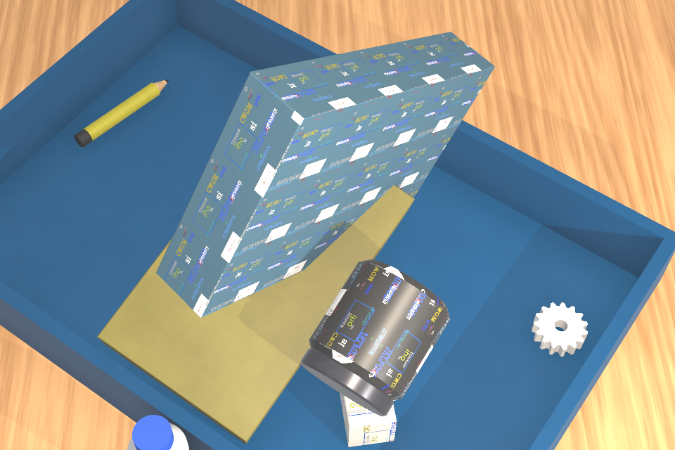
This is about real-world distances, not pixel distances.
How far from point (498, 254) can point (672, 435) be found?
0.749 feet

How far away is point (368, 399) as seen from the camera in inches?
31.58

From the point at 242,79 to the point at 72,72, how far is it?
0.181 meters

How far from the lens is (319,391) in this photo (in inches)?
36.39

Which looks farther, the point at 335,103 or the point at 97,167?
the point at 97,167

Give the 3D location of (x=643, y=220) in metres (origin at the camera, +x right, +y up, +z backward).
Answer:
(0.276, 0.004, -0.944)

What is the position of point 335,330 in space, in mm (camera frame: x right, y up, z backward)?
(-1, -82, -814)

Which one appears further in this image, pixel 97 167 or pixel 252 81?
pixel 97 167

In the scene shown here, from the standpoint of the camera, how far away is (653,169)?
107.2cm

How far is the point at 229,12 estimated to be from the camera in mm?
1097

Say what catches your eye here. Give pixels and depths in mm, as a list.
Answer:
- jar [375,335]: 804 mm
- gear [556,337]: 942 mm

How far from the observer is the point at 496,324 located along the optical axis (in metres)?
0.964

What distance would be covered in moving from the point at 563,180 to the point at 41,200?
0.508 metres

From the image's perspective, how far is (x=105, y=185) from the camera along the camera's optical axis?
1050 mm

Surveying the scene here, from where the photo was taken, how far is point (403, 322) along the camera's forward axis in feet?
2.653

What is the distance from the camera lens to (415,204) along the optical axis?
1040mm

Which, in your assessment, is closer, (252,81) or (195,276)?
(252,81)

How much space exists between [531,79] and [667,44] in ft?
0.550
